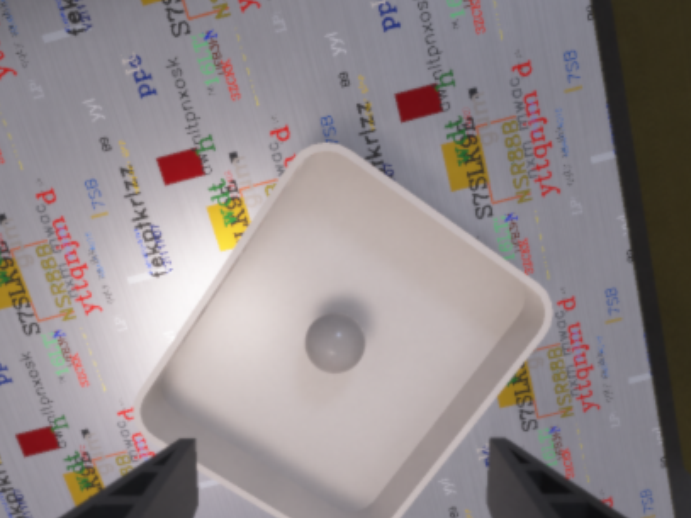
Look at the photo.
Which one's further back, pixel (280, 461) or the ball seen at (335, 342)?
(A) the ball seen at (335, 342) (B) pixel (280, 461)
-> B
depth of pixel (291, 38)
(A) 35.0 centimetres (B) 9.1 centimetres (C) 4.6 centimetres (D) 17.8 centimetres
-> A
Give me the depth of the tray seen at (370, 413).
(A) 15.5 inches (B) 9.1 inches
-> A
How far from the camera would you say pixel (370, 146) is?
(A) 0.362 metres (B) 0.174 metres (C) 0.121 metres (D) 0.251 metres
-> A
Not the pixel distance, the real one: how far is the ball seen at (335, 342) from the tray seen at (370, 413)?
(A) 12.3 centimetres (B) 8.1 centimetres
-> B
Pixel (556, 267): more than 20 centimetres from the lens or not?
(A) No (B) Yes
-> B
